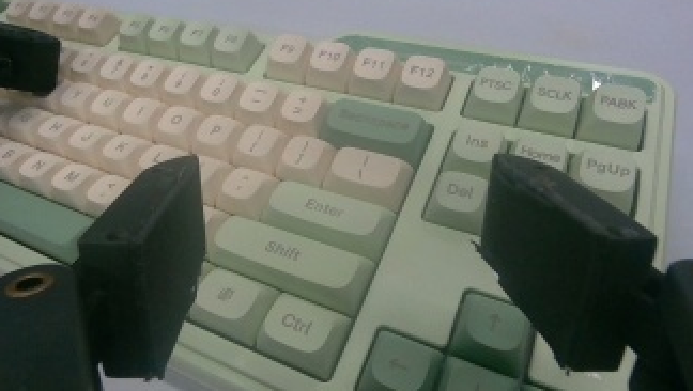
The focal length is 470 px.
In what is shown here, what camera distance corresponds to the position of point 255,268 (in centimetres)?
14.0

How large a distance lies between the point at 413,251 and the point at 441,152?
38mm

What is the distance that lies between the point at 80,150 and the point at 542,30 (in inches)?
8.88

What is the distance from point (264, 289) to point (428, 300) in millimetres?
47

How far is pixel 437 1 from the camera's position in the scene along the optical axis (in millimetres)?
270

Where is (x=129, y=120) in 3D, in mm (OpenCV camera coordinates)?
(-89, -31, 183)

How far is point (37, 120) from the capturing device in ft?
0.62

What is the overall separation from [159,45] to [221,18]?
86 millimetres

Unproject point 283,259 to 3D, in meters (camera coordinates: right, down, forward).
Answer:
(-0.019, 0.019, 0.139)

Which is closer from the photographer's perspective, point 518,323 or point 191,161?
point 191,161

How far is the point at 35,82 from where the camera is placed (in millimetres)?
187

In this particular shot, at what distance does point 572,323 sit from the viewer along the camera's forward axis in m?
0.08

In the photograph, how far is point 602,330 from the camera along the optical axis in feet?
0.25

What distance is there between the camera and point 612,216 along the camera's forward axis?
0.249ft

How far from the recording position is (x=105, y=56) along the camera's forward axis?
206 mm

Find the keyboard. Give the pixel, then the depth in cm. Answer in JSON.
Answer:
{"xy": [319, 212], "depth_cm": 14.7}

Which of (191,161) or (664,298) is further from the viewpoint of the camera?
(191,161)

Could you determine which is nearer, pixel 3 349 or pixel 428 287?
pixel 3 349
